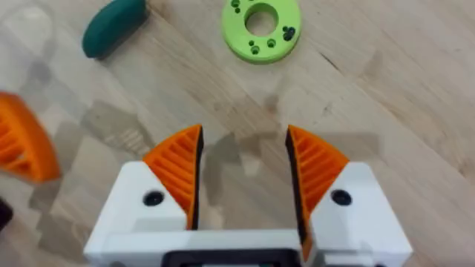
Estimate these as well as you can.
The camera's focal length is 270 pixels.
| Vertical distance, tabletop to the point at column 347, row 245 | 22cm |
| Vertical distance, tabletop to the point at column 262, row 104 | 0cm |
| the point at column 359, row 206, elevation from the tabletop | 20cm |
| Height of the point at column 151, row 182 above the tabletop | 19cm |
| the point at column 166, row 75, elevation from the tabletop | 0cm |
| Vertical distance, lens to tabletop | 31cm |
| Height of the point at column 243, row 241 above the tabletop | 22cm |
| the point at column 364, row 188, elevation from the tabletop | 19cm |
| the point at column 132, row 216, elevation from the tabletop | 21cm |
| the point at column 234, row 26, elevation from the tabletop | 2cm |
